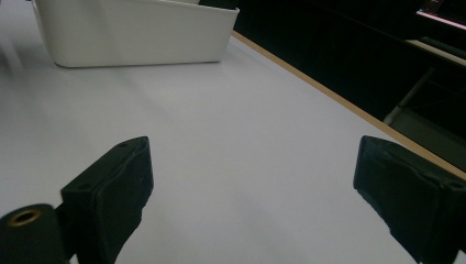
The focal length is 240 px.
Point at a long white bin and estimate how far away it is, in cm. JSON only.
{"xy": [99, 32], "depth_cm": 28.5}
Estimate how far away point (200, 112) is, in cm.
30.4
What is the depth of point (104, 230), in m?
0.061
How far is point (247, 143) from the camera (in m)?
0.283
